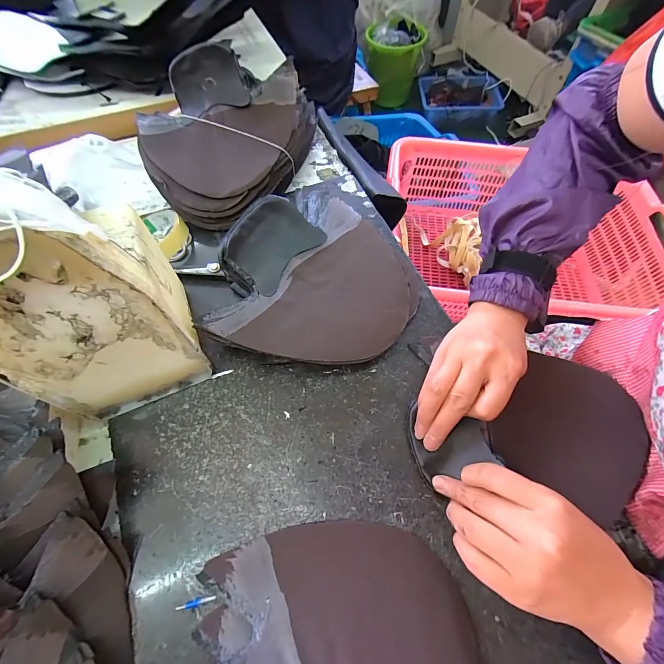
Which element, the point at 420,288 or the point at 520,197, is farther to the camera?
the point at 420,288

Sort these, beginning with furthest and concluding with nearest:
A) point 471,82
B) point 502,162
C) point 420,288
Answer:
1. point 471,82
2. point 502,162
3. point 420,288

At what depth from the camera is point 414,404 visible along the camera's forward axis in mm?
306

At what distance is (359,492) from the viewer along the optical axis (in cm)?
27.6

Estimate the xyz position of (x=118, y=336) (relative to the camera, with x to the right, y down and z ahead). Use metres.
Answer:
(-0.149, 0.003, 0.233)

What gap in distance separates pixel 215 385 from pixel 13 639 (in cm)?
20.7

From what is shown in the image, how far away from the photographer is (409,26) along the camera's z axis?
1761mm

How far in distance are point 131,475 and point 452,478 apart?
0.266 metres

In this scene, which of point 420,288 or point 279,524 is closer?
point 279,524

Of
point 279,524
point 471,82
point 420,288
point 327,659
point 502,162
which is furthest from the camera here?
point 471,82

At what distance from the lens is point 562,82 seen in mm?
1438

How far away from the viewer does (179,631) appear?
0.771 ft

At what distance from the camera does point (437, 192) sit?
2.589 ft

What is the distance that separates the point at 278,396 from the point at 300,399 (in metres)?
0.022

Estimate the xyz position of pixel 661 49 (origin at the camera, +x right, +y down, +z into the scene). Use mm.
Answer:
(224, -192, 227)

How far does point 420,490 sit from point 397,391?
8.5 cm

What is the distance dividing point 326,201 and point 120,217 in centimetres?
19.6

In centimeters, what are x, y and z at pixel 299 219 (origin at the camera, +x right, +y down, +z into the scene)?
(-3.2, -11.0, 32.8)

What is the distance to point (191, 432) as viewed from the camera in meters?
0.299

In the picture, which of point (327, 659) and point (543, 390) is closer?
point (327, 659)

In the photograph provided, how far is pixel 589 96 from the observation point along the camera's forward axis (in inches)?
10.88

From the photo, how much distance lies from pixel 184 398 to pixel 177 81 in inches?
14.99

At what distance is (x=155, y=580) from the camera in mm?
250
